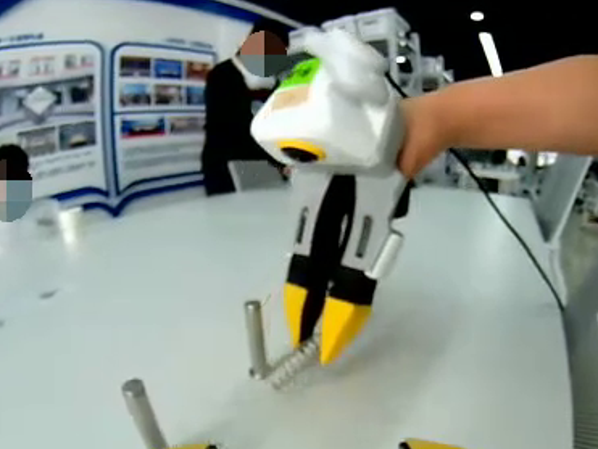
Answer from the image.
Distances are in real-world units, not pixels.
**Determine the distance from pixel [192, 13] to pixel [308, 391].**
About 297 centimetres

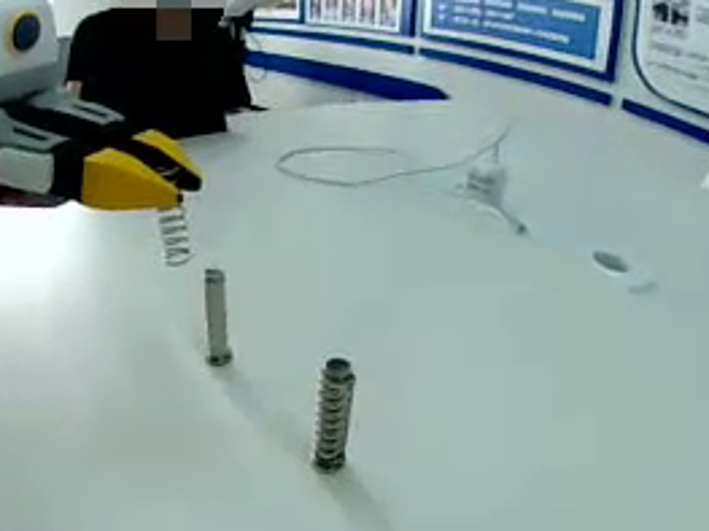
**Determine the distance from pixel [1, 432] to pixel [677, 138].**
About 233 centimetres

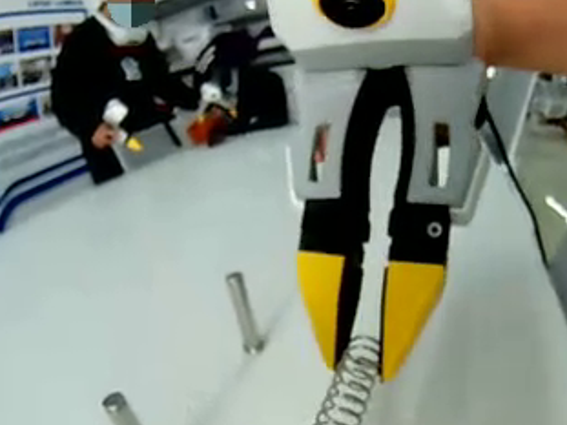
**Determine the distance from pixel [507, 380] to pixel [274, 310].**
About 18 centimetres

